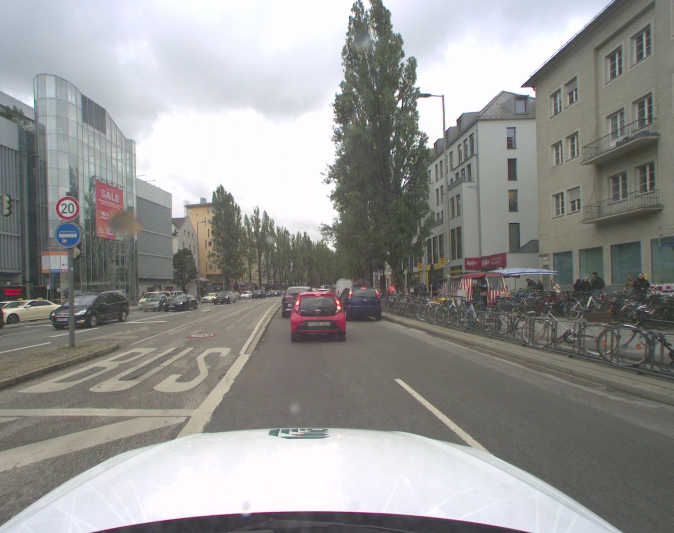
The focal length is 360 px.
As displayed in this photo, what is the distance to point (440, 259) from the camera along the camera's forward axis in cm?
4644

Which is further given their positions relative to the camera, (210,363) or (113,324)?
(113,324)

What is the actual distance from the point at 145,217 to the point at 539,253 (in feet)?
186

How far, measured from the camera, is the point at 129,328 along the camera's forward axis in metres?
14.9

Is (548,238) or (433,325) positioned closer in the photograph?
(433,325)

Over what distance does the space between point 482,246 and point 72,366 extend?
40.9 metres

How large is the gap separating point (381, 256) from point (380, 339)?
2851cm

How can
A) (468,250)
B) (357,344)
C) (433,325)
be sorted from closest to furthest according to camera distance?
1. (357,344)
2. (433,325)
3. (468,250)

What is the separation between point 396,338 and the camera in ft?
36.8

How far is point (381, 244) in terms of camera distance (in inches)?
1425

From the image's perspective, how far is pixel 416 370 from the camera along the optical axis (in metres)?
6.79

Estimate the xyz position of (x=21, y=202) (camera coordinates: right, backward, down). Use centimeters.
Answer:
(-746, -786, -151)

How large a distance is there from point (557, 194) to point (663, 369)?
2871 centimetres

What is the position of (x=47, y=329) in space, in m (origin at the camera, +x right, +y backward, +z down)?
(-13.81, -15.65, 2.96)

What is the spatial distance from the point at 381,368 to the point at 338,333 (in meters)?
3.75

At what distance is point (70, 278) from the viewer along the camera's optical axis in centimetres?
3669

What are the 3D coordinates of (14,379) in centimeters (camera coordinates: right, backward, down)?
(-524, -522, 180)

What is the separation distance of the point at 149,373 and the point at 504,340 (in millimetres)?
8606

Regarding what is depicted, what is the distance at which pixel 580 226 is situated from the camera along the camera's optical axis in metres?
28.5

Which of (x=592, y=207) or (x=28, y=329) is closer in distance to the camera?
(x=28, y=329)

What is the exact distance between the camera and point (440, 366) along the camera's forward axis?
718 cm

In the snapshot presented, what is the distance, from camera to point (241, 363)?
7.24 metres

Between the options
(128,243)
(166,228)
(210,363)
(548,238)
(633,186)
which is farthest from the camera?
(166,228)
